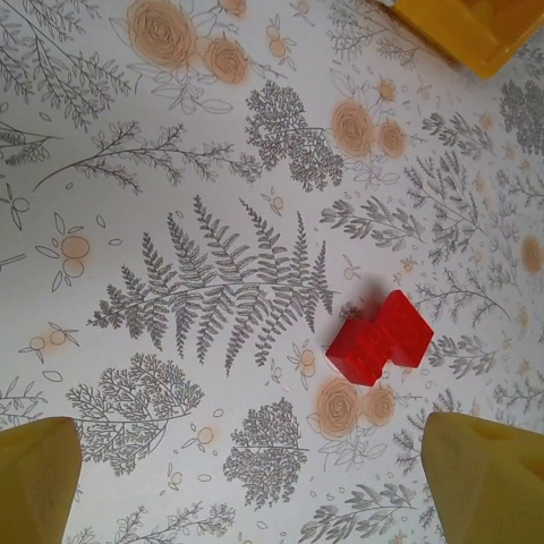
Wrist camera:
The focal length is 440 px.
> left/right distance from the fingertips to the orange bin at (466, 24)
right 6.5 in
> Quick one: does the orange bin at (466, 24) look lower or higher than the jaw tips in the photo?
higher
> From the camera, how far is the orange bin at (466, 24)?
approx. 13.0 in
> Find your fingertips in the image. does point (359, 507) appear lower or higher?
lower
